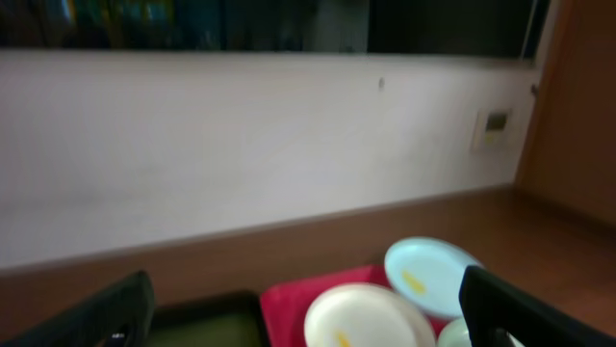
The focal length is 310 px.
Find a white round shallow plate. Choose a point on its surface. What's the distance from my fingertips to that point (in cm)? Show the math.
Where the fingertips would meet: pixel (306, 285), depth ≈ 9.5 cm
White round shallow plate: pixel (360, 316), depth ≈ 50.5 cm
Ahead = object depth - fingertip depth = 50.5 - 9.5 = 41.0 cm
Right of the fingertips ≈ 8.4 cm
Down from the fingertips ≈ 19.7 cm
Distance = √(ahead² + right² + down²) = √(41.0² + 8.4² + 19.7²) = 46.3 cm
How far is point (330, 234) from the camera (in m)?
0.740
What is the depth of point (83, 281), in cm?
56.4
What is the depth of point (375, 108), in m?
0.761
